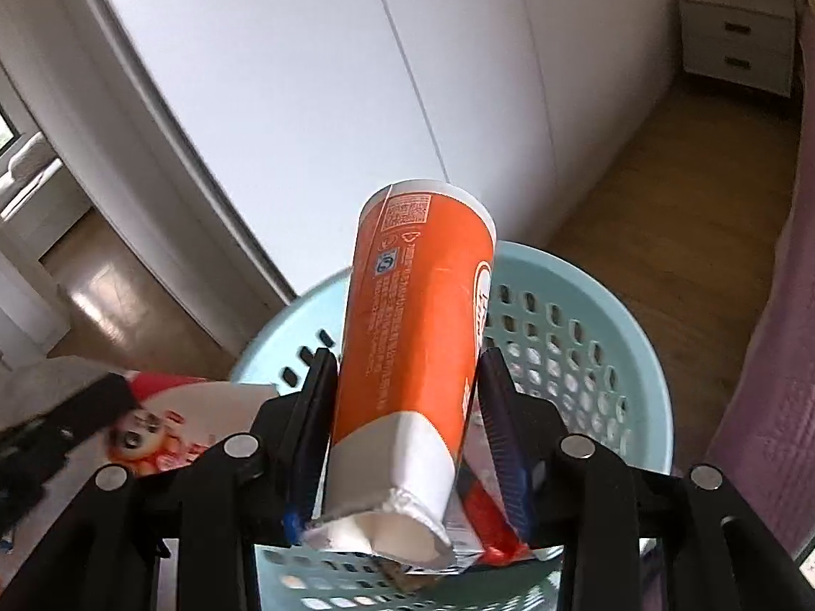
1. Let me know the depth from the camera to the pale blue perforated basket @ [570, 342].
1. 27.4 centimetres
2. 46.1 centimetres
1.
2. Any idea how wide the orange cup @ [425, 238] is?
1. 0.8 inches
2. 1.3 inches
2.
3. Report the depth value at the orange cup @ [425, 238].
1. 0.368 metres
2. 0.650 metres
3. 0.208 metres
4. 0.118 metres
4.
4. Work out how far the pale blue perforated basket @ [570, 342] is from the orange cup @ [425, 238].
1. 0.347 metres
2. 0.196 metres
2.
